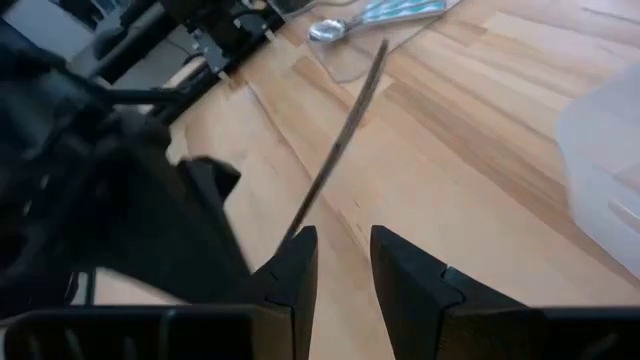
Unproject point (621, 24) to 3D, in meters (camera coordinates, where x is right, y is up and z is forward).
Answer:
(0.243, 0.125, 0.257)

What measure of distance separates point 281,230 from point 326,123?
0.14m

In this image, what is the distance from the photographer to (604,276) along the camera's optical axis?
184 millimetres

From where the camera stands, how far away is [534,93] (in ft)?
0.87

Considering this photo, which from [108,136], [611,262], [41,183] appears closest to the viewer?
[41,183]

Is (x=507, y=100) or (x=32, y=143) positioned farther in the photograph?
(x=507, y=100)

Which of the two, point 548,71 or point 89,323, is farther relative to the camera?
point 548,71

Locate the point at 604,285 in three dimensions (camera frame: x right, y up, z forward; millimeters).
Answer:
(163, -59, 182)

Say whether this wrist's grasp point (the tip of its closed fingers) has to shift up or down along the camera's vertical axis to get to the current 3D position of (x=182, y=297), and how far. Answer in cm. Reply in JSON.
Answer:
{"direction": "down", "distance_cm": 2.7}

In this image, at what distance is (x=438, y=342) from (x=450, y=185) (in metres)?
0.22

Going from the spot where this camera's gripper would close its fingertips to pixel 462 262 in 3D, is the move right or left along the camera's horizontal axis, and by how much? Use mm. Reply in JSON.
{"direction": "right", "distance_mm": 92}

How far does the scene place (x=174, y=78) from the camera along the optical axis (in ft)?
2.30

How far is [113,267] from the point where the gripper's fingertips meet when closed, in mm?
92

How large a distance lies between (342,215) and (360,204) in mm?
20

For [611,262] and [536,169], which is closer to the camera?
[611,262]

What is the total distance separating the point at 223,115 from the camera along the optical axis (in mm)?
513

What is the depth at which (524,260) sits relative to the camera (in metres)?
0.21

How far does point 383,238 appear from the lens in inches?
3.72

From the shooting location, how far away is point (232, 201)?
39.0 cm

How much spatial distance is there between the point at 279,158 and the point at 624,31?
0.33 meters

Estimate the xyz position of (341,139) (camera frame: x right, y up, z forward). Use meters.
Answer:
(0.026, 0.045, 0.350)

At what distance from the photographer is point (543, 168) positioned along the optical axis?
0.23 meters

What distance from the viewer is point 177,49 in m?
0.87

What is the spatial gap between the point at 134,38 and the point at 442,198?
96.3cm

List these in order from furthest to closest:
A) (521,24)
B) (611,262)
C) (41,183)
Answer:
1. (521,24)
2. (611,262)
3. (41,183)

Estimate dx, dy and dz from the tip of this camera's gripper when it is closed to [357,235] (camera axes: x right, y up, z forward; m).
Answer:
(0.024, -0.028, 0.171)

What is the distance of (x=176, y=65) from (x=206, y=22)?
0.30m
